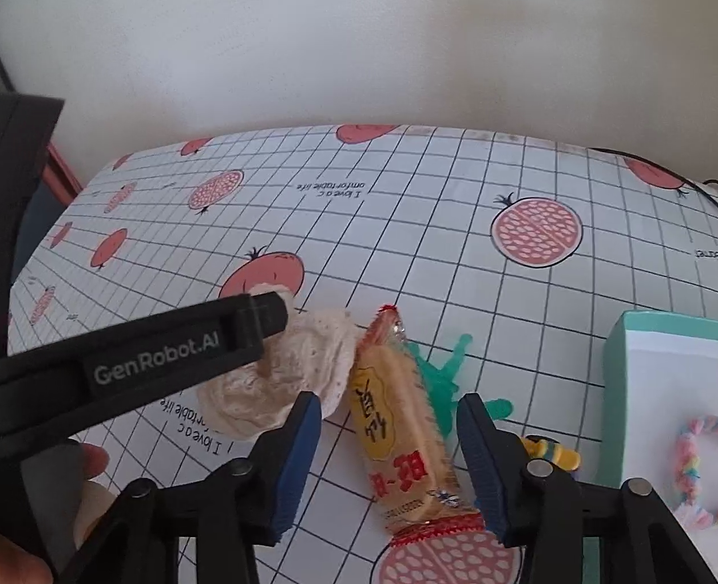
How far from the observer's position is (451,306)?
0.658ft

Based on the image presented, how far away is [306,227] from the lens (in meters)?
0.280

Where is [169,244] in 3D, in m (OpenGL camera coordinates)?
(-0.205, 0.053, -0.337)

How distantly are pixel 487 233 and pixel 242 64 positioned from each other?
0.422 meters

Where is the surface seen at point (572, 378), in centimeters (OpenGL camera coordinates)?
(11.1, -4.5, -15.4)

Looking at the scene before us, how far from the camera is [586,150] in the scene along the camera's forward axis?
24.9 centimetres

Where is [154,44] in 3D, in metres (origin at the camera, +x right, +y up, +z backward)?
(-0.349, 0.415, -0.404)

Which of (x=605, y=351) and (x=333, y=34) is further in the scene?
(x=333, y=34)

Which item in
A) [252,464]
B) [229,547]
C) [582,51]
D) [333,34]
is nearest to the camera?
[229,547]

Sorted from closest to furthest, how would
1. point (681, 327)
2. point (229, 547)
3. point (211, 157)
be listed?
point (229, 547)
point (681, 327)
point (211, 157)

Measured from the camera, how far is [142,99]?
1.699ft

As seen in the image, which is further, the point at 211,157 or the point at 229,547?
the point at 211,157

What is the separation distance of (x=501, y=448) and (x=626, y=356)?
94 mm

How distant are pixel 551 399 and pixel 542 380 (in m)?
0.011

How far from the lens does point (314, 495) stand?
0.159 meters

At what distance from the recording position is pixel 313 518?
0.152 metres

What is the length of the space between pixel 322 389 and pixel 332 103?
389mm

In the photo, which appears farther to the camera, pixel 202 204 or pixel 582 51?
pixel 202 204

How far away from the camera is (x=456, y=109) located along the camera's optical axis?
350 millimetres

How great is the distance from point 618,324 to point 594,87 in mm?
273

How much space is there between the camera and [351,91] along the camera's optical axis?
1.271 ft

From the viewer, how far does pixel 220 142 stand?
461 millimetres

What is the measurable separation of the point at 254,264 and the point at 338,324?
141mm
